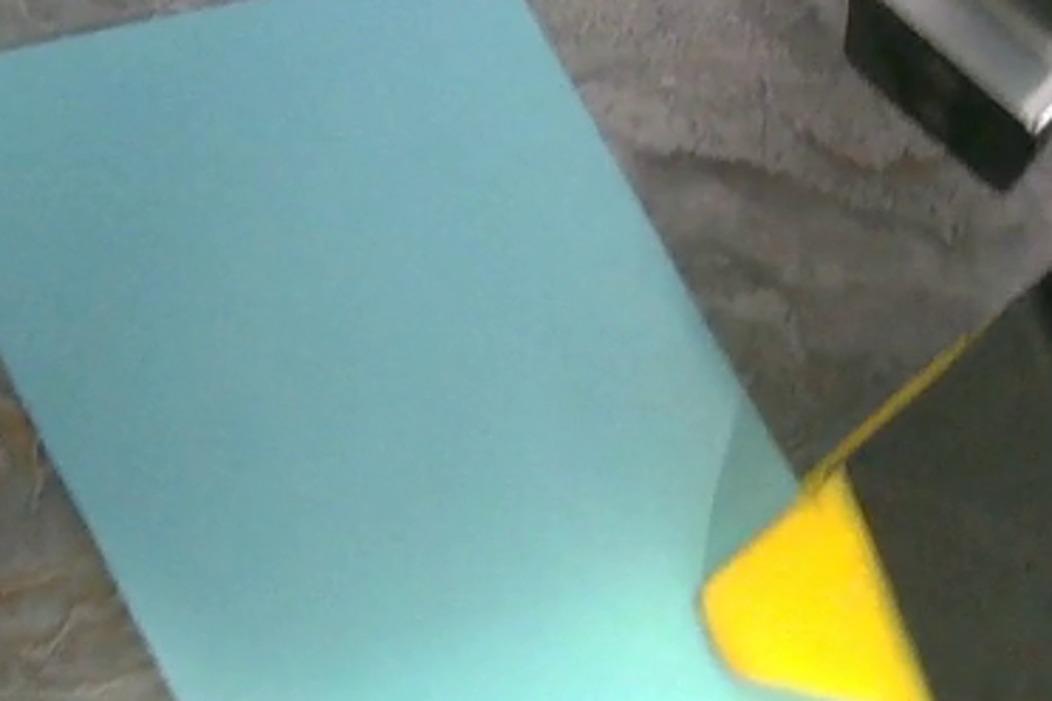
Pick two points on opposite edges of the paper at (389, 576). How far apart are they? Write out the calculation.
Actual size ≈ 10.8 cm
Edge pixels: (177, 692), (739, 387)
Apparent size = sqrt((739 - 177)^2 + (692 - 387)^2) = 639 px
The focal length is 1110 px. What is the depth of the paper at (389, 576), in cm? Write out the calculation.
Depth = focal length * actual size / apparent size = 1110 * 10.8 / 639 = 18.8 cm
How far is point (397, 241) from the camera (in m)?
0.182
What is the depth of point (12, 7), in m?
0.158
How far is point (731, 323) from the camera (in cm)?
21.2
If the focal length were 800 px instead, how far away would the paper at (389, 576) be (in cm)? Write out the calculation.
Depth = focal length * actual size / apparent size = 800 * 10.8 / 639 = 13.5 cm
